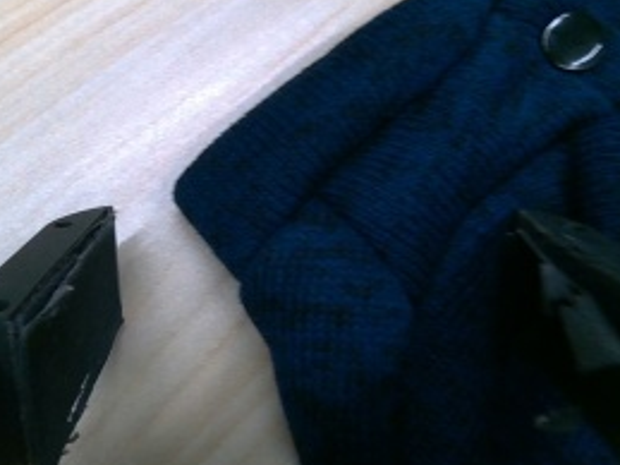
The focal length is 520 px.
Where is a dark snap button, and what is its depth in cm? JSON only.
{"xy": [578, 39], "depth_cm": 9.8}
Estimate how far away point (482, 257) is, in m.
0.085
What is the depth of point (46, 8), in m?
0.119
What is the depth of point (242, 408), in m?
0.102
